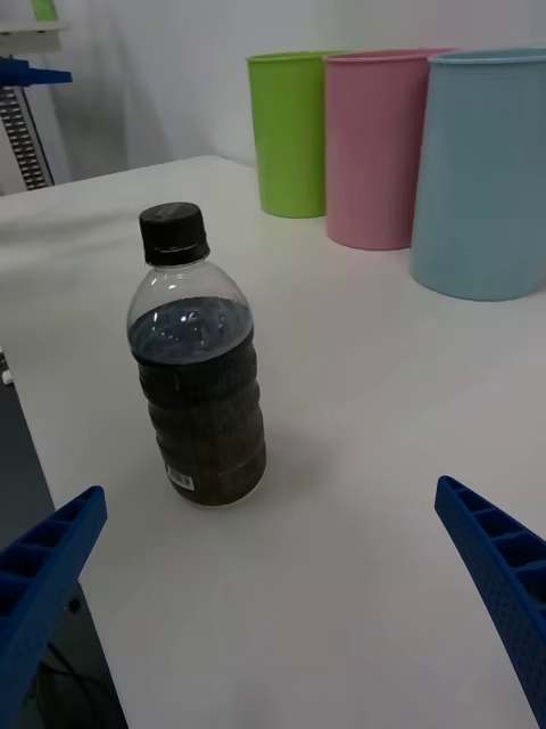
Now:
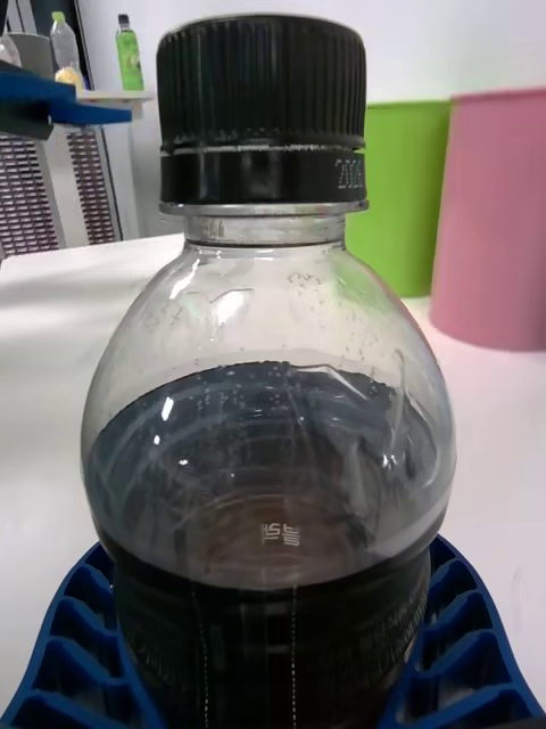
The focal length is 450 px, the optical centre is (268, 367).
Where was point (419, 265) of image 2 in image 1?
[321, 189]
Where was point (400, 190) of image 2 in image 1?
[300, 129]
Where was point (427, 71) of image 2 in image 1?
[319, 17]
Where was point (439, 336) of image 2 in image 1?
[334, 243]
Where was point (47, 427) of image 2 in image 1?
[57, 328]
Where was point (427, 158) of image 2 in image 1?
[317, 102]
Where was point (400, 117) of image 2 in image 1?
[293, 69]
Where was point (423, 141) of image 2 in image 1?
[313, 88]
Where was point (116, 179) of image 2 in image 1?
[37, 114]
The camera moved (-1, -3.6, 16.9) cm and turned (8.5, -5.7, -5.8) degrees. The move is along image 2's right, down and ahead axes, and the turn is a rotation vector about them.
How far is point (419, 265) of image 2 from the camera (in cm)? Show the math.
In image 1: (321, 189)
Lens distortion: small
With the camera's turn undone = (321, 189) rotated by (-8.5, 5.7, 5.8) degrees = (378, 268)
Shift in x = 378 - 419 = -41 px
Pixels from centre = 378 - 268 = 110 px
Depth = (focal length * move right - pixels from centre * move ahead) / shift = (450 * (-1) - 110 * 16.9) / (-41) = (-450 - 1859) / (-41) = -2309 / (-41) = 56.3 cm
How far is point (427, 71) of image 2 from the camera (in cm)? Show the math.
In image 1: (319, 17)
Lens distortion: too large to triangulate
Estimated depth ~ 60.1 cm
